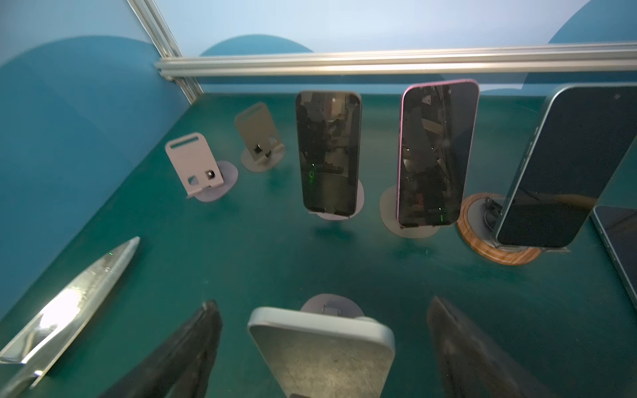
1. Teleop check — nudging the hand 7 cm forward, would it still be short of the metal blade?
Yes
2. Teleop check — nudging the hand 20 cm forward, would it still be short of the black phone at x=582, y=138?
No
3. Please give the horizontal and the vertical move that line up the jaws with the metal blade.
It needs 31.4 cm to the left and 17.3 cm down.
